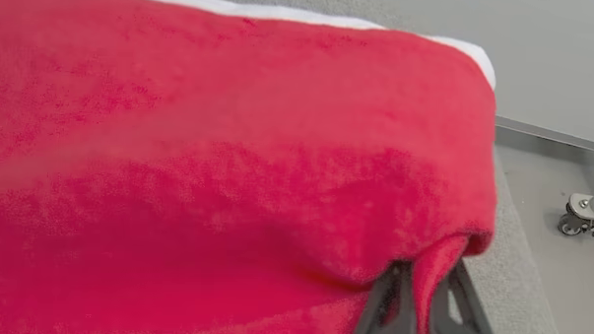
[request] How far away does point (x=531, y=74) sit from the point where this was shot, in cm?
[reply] Estimated at 66.2 centimeters.
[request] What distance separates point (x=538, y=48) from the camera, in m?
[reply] Maybe 0.634 meters.
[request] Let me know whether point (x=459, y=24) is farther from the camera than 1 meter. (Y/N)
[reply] N
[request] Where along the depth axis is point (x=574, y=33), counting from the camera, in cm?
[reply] It's about 61.1 centimeters away.
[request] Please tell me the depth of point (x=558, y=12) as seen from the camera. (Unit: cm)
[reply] Estimated at 59.2 centimeters.
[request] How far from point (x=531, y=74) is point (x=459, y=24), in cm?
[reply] ~14.4 centimeters
